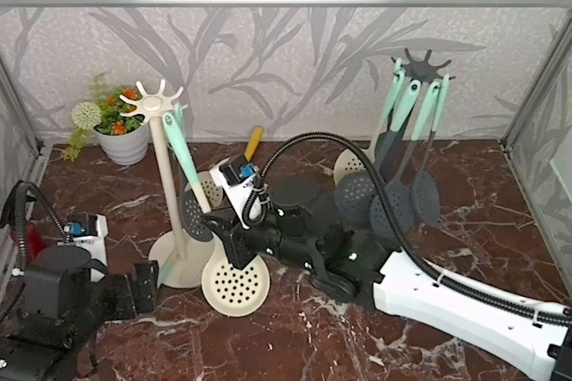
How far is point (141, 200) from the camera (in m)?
1.113
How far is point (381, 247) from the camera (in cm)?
57.3
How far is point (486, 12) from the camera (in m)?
1.016
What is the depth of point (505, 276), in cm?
99.7
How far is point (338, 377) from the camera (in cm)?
86.8
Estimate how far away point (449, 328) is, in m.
0.516
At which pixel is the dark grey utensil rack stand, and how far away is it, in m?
(431, 71), 0.775 m
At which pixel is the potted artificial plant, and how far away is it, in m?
(121, 139), 1.090 m
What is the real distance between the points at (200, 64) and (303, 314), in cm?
57.6
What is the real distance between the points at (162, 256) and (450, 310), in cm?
64.5
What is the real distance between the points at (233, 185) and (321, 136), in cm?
12.8
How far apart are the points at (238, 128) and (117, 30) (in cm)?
36.3
